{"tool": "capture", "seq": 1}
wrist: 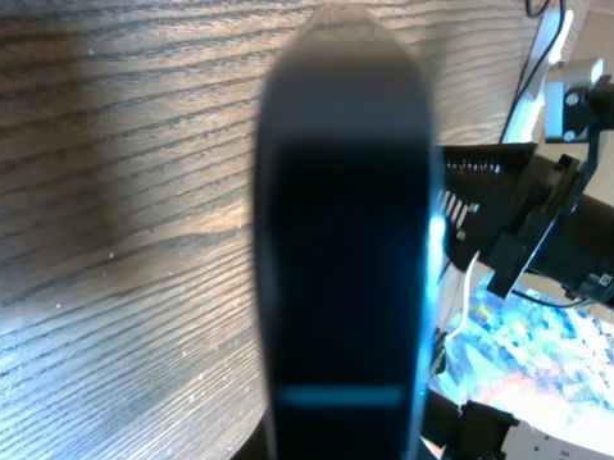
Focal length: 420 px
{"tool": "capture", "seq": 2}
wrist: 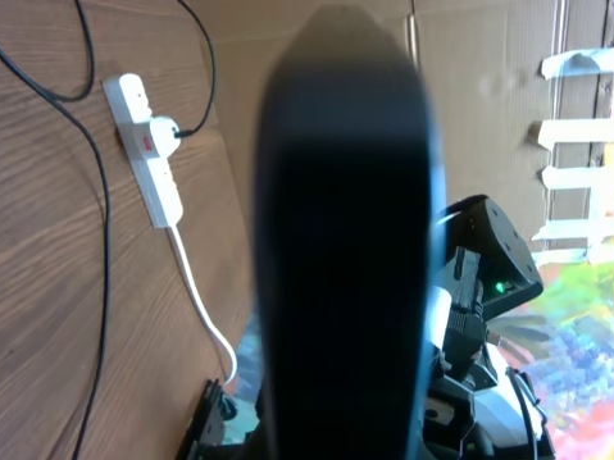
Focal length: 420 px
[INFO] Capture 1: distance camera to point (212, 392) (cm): 20.7
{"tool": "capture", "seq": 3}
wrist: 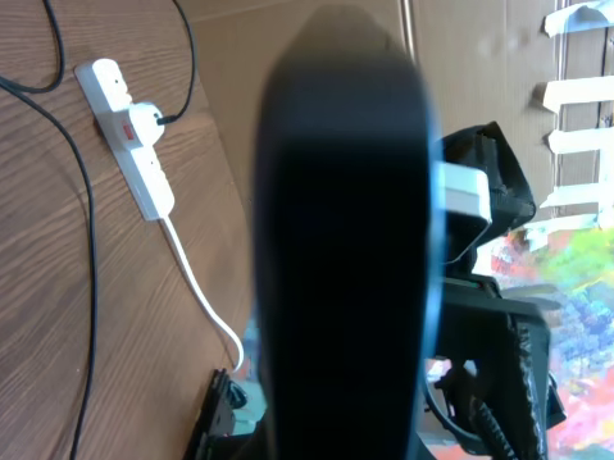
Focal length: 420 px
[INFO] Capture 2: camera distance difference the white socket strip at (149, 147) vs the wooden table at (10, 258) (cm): 17.5
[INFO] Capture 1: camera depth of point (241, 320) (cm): 20.3
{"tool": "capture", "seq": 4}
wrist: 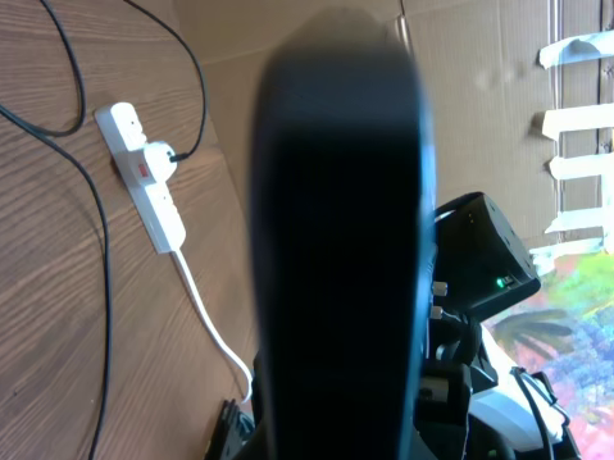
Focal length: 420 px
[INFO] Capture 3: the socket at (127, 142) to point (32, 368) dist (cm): 27.1
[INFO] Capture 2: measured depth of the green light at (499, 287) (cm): 22.9
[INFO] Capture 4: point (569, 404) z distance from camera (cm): 120.5
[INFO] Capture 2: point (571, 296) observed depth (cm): 106.3
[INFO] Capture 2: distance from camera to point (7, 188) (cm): 37.7
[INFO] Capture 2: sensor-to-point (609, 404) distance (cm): 121.3
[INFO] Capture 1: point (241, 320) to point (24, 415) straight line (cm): 9.0
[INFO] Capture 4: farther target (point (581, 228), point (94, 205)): point (581, 228)
